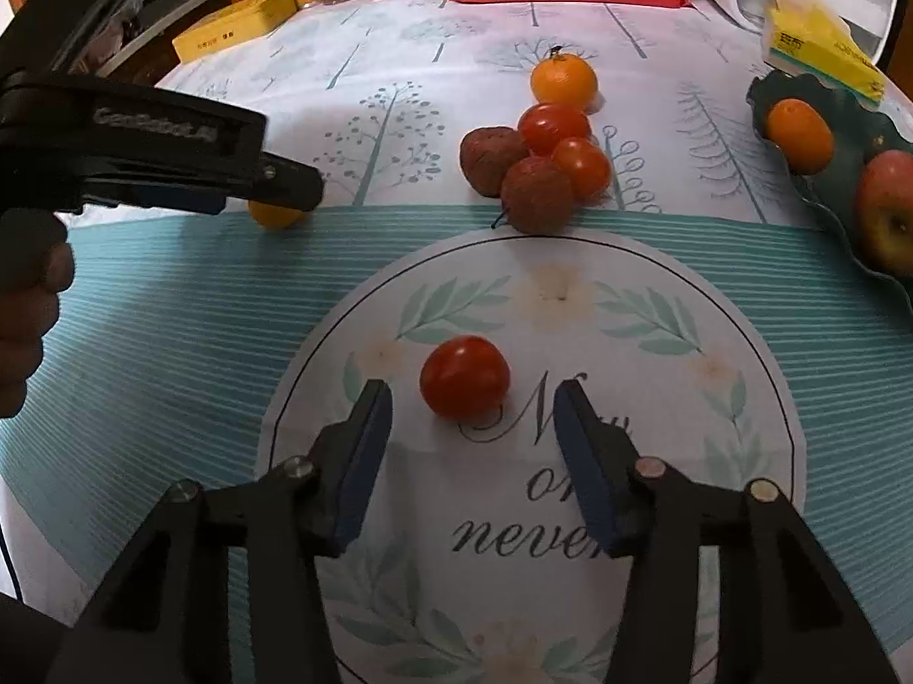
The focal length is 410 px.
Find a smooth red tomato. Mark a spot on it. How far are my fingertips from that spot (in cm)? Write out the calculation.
Where the fingertips would meet: at (475, 394), depth: about 12.9 cm
Smooth red tomato: at (465, 376), depth: about 11.5 cm
Ahead = object depth - fingertip depth = 11.5 - 12.9 = -1.4 cm
Right of the fingertips: about -0.3 cm
Down from the fingertips: about -1.0 cm
Total distance = sqrt(ahead^2 + right^2 + down^2) = sqrt((-1.4)^2 + (-0.3)^2 + (-1.0)^2) = 1.7 cm
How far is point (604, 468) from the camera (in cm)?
7.6
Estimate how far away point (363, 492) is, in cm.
8.3
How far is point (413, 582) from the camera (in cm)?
10.0
